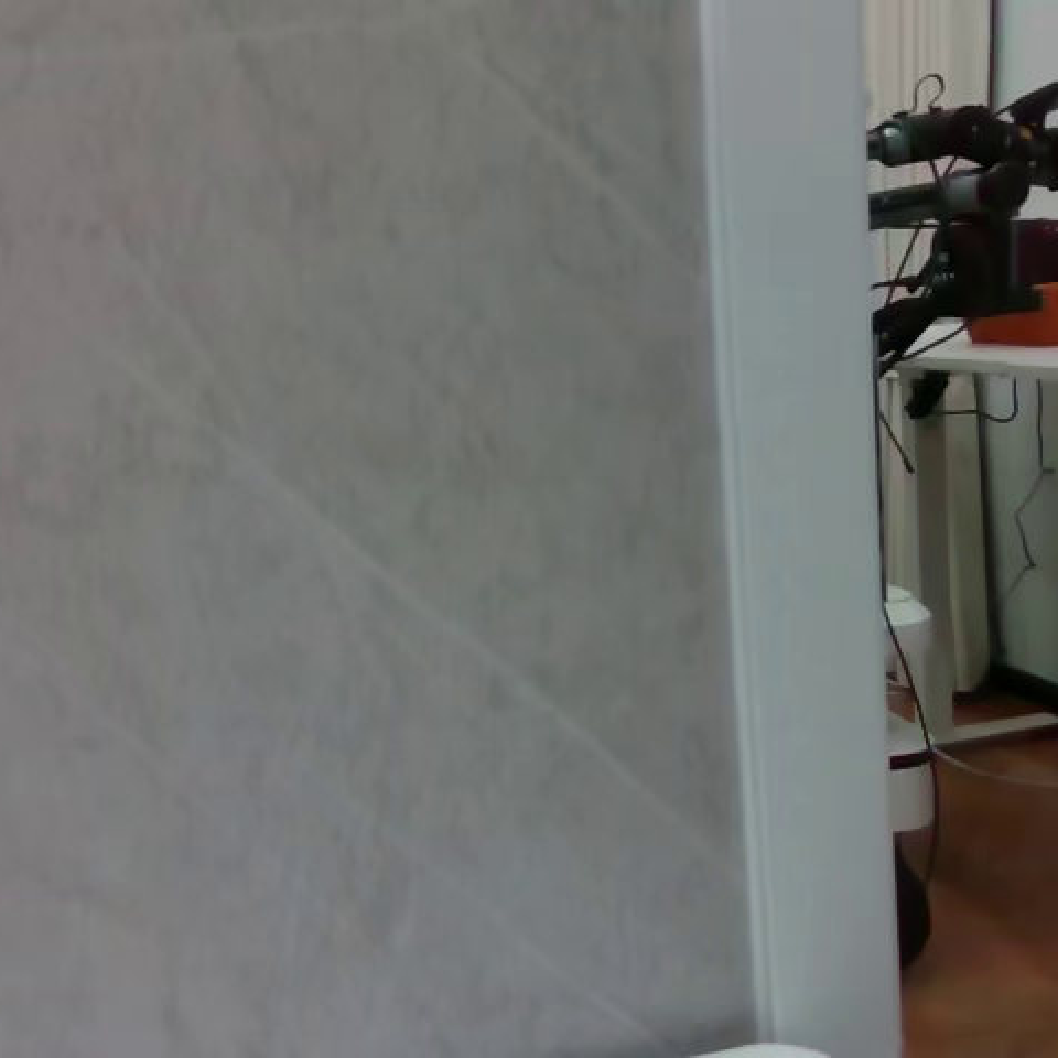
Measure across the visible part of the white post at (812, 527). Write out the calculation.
Real size ≈ 5.5 cm
Edges: (725, 531), (875, 525)
Apparent size = √((875 − 725)² + (531 − 525)²) = 150 px
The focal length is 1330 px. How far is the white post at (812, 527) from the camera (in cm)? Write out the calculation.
Depth = focal length × real size ÷ apparent size = 1330 × 5.5 ÷ 150 = 48.8 cm
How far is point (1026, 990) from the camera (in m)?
1.857
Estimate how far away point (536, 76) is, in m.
0.473
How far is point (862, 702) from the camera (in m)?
0.518
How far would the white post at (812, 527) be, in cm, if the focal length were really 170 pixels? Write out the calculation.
Depth = focal length × real size ÷ apparent size = 170 × 5.5 ÷ 150 = 6.2 cm
